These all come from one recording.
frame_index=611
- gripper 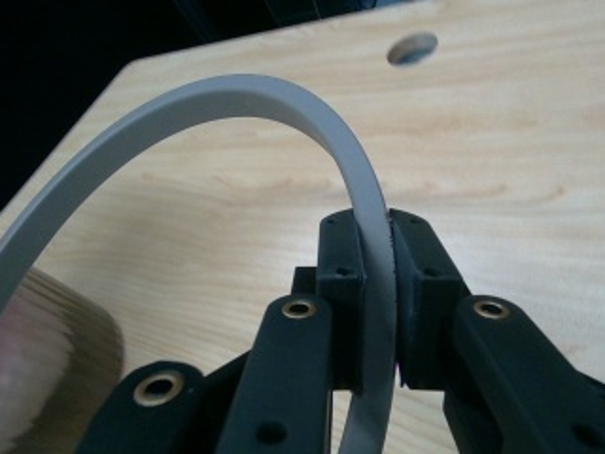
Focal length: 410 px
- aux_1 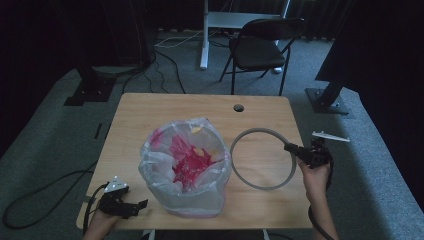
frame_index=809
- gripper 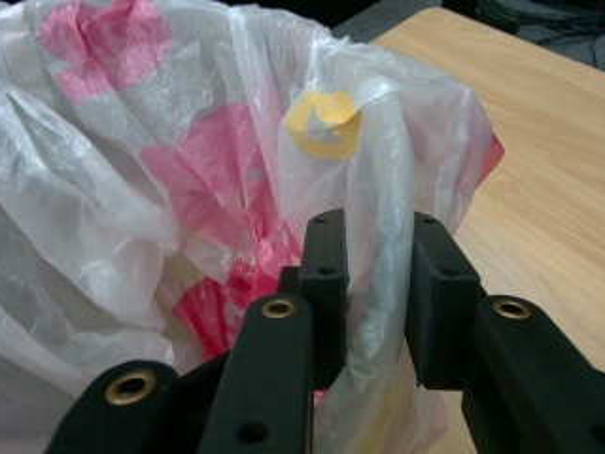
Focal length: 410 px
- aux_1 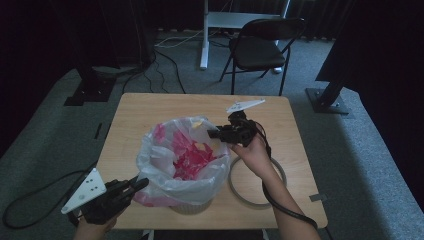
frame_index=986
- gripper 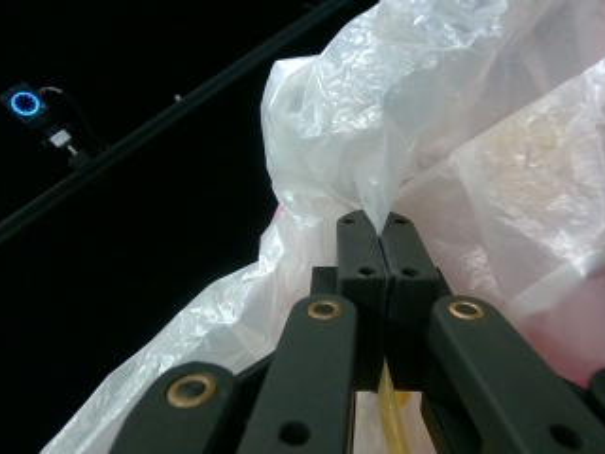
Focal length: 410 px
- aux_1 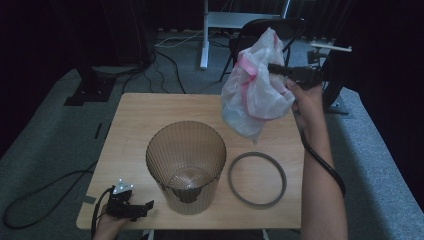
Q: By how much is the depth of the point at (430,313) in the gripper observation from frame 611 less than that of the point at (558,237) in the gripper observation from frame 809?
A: 26.5 cm
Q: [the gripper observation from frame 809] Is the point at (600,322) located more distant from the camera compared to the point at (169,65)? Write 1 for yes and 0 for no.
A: 1
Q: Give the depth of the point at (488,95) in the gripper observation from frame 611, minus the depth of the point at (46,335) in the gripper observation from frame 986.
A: -88.3 cm
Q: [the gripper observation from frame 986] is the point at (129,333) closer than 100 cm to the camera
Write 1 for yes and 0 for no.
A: 0
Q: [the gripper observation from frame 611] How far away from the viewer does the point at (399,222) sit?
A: 9.5 cm
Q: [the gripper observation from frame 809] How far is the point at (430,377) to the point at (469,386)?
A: 0.7 cm
